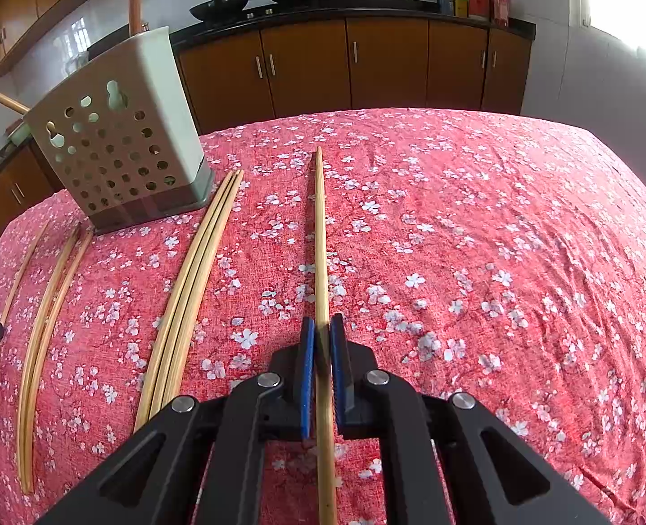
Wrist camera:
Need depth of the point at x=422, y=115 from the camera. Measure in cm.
The depth is 28.6 centimetres.
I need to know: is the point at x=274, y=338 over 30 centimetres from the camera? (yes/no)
No
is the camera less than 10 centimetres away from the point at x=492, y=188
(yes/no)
No
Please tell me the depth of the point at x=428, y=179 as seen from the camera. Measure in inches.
The depth is 8.0 inches.
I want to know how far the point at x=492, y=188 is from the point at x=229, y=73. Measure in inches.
Approximately 48.9 inches.
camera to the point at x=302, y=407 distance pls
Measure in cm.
Estimated at 6.6 centimetres.
